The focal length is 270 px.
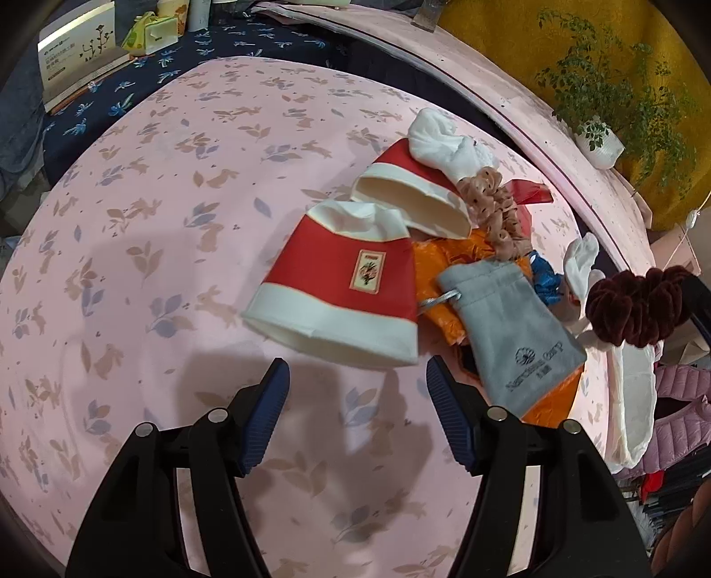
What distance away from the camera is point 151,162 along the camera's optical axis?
171 millimetres

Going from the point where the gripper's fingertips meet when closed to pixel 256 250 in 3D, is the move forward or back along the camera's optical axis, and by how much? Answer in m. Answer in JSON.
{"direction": "forward", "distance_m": 0.033}

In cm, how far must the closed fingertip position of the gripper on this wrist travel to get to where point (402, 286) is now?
4.3

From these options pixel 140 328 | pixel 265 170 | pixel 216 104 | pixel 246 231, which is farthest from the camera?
pixel 216 104

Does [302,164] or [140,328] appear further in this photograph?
[302,164]

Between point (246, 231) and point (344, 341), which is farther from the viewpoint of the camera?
point (246, 231)

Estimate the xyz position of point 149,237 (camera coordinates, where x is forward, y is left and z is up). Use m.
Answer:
(0.146, 0.142, 0.035)

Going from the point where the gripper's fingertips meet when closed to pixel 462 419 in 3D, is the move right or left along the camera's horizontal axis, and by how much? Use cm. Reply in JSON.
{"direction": "right", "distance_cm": 3.4}

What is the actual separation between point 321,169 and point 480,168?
0.407ft

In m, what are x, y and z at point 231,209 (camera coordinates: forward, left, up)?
(0.171, 0.087, 0.055)

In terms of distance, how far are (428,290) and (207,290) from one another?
0.128m

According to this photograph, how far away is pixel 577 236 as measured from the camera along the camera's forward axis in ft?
1.049

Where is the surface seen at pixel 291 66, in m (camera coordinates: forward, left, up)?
(0.299, 0.096, 0.330)

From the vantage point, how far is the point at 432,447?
0.143 m

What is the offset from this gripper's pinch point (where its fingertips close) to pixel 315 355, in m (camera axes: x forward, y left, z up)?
(0.019, 0.023, -0.003)

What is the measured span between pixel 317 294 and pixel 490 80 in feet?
2.352

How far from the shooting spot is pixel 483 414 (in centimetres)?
7.5

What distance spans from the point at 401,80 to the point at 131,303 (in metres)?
0.671

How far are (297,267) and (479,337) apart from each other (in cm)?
10.1

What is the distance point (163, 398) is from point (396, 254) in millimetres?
152

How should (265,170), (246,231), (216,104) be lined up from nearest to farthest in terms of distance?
(246,231) → (265,170) → (216,104)

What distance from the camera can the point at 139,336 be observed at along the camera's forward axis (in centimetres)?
12.1

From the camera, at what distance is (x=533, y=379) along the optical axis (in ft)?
0.399

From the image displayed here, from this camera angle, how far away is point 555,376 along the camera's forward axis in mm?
120

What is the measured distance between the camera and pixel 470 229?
180mm

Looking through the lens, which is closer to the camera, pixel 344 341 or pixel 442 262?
pixel 344 341

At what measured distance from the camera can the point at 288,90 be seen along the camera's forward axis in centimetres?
25.8
